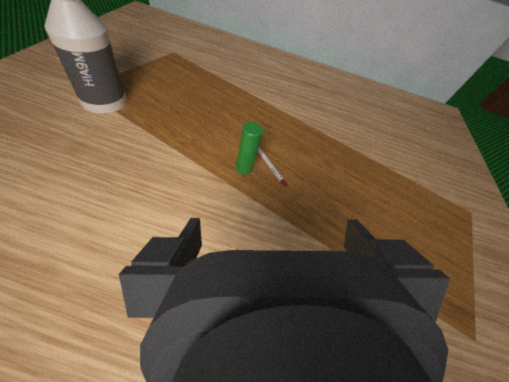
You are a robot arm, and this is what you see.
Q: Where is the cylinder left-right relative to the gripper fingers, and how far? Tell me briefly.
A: Around 0.8 in to the left.
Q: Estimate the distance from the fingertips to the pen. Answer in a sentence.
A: The pen is 8.9 in away.
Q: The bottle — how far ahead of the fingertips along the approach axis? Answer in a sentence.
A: I'd say 8.2 in.
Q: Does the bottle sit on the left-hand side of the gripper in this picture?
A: Yes
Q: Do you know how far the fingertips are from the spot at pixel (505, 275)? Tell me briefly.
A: approx 16.0 in
